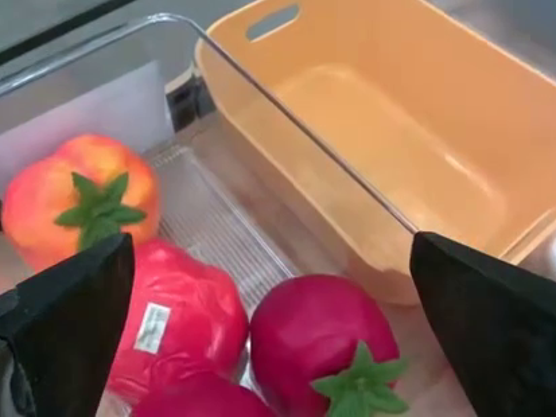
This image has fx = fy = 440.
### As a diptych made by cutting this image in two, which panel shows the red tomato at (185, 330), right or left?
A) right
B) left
B)

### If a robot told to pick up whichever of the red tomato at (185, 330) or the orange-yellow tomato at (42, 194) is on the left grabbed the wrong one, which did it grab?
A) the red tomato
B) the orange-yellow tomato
A)

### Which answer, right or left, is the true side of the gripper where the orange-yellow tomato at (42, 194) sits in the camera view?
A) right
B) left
B)

